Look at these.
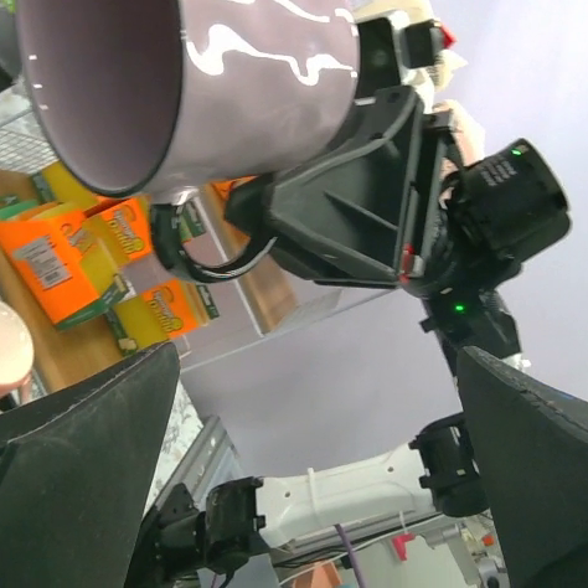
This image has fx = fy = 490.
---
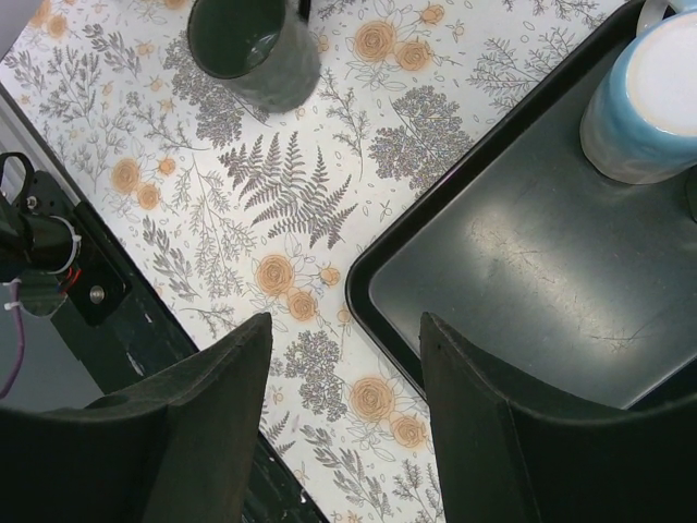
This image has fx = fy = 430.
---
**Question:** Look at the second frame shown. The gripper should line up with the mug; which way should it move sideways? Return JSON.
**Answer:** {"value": "right"}

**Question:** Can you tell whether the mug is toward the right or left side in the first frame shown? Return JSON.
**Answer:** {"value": "left"}

